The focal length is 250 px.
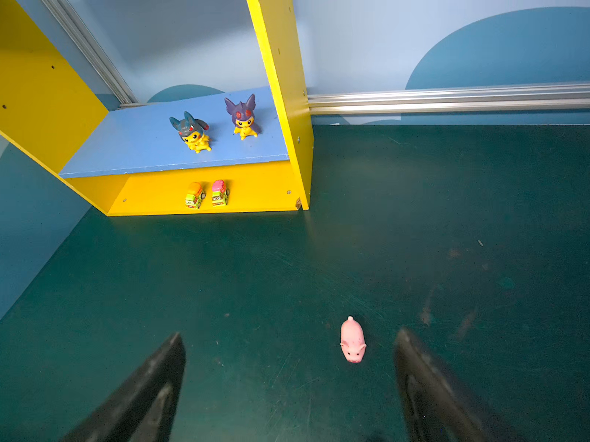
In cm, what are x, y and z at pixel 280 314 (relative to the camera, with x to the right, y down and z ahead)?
(-2.4, 13.9, 40.7)

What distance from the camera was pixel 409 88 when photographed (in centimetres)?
52.8

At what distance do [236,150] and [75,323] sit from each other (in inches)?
17.34

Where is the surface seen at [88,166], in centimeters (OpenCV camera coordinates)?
(-42.7, -10.5, 48.2)

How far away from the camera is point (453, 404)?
7.0cm

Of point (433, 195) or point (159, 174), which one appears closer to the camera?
point (433, 195)

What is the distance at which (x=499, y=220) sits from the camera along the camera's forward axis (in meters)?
0.42

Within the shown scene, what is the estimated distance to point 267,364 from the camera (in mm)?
372

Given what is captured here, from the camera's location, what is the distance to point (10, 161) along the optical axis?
0.48 metres

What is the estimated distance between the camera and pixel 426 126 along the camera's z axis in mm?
566

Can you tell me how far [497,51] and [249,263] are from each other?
0.57 m

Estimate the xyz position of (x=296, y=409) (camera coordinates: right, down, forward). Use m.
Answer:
(0.000, 0.231, 0.340)

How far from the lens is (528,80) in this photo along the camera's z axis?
473mm

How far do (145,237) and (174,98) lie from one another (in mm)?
392

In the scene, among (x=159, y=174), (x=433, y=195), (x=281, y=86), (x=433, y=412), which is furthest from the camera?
(x=159, y=174)

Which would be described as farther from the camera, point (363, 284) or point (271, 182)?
point (271, 182)

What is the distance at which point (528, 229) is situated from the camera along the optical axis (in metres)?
0.41

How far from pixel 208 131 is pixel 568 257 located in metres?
0.61

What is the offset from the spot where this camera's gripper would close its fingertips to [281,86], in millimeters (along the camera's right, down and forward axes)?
(-14, -208, 213)

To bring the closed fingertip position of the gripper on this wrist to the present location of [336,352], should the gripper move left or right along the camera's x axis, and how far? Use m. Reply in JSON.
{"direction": "right", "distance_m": 0.063}

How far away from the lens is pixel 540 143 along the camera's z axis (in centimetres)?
48.9

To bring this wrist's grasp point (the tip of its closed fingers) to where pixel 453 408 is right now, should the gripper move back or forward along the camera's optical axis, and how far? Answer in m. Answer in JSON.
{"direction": "back", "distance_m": 0.028}

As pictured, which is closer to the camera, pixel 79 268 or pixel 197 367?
pixel 197 367

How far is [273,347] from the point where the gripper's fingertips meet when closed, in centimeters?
31.6

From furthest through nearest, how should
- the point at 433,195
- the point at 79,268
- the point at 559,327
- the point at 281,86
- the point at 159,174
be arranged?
the point at 159,174 → the point at 79,268 → the point at 433,195 → the point at 559,327 → the point at 281,86

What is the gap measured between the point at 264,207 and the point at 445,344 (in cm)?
36.2

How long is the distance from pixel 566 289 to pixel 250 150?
19.19 inches
